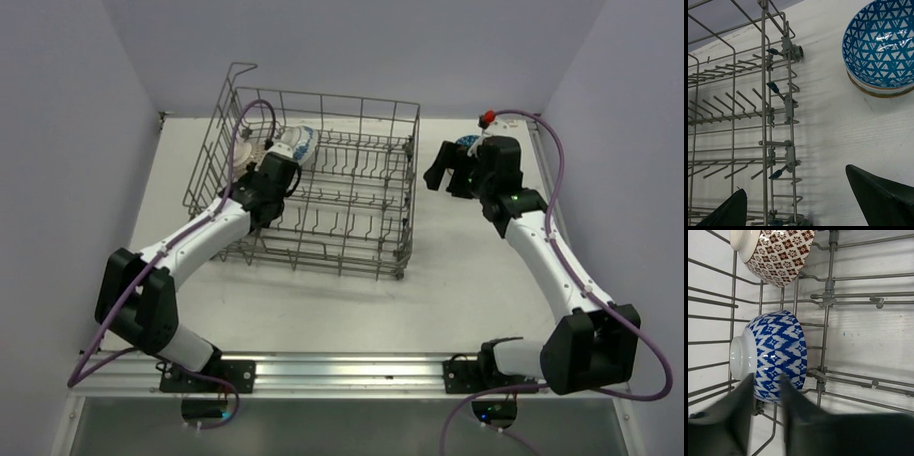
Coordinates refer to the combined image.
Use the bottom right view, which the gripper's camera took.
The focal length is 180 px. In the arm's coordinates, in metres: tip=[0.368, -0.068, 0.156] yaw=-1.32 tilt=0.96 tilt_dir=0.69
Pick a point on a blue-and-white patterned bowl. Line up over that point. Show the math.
Blue-and-white patterned bowl: pixel (775, 355)
Going straight down, the gripper lands at: (819, 361)
Error right in the picture ~ -0.008 m
Error up in the picture ~ 0.014 m
Picture right, in the arm's axes = (cos(yaw), sin(yaw)) = (cos(-1.32), sin(-1.32)) = (0.248, -0.969)
Picture up, in the arm's axes = (-sin(yaw), cos(yaw)) = (0.969, 0.248)
Move = error right * picture right + error up * picture up = -0.008 * (0.248, -0.969) + 0.014 * (0.969, 0.248) = (0.012, 0.011) m
New position = tip + move = (0.368, -0.068) + (0.012, 0.011) = (0.380, -0.057) m
Length of the move = sqrt(0.012**2 + 0.011**2) = 0.016 m
Lined up before the move (within 0.02 m)? 0.016 < 0.02, so yes
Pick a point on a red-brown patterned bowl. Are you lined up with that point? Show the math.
Red-brown patterned bowl: pixel (777, 251)
Going straight down, the gripper lands at: (819, 361)
Error right in the picture ~ -0.008 m
Error up in the picture ~ 0.114 m
Picture right, in the arm's axes = (cos(yaw), sin(yaw)) = (cos(-1.32), sin(-1.32)) = (0.248, -0.969)
Picture up, in the arm's axes = (-sin(yaw), cos(yaw)) = (0.969, 0.248)
Move = error right * picture right + error up * picture up = -0.008 * (0.248, -0.969) + 0.114 * (0.969, 0.248) = (0.108, 0.036) m
New position = tip + move = (0.368, -0.068) + (0.108, 0.036) = (0.476, -0.032) m
Length of the move = sqrt(0.108**2 + 0.036**2) = 0.114 m
Lined up (within 0.02 m)? 0.114 >= 0.02, so no
